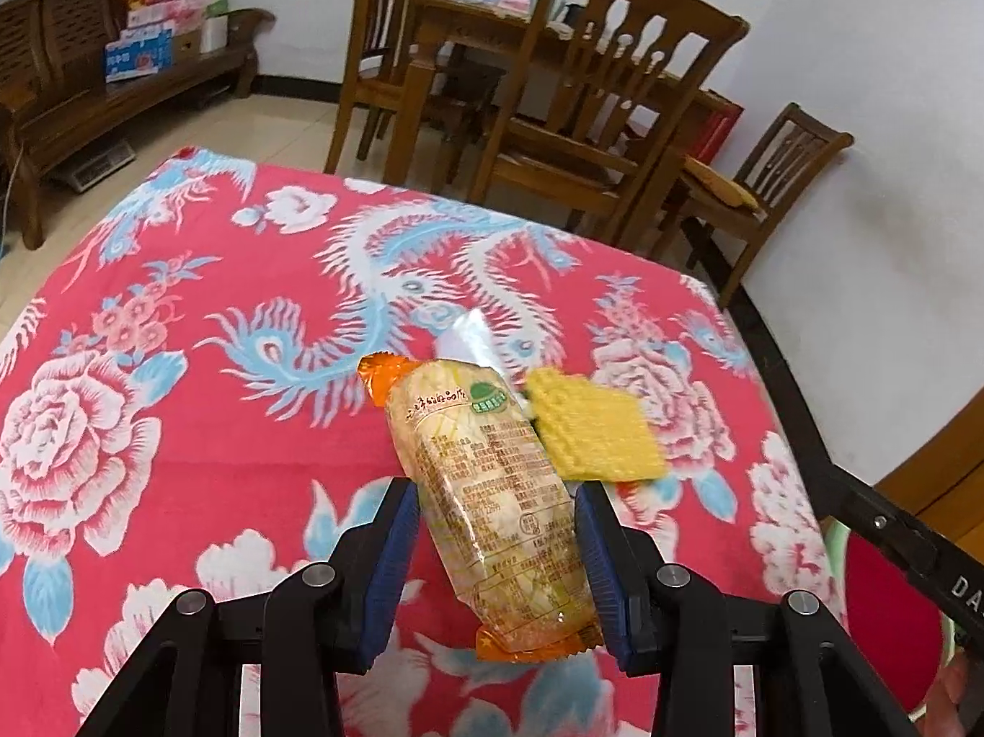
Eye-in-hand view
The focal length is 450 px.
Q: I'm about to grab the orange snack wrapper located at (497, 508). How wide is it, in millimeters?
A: 40
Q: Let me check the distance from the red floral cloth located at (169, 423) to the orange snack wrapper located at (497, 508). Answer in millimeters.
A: 164
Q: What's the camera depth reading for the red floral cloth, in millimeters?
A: 165
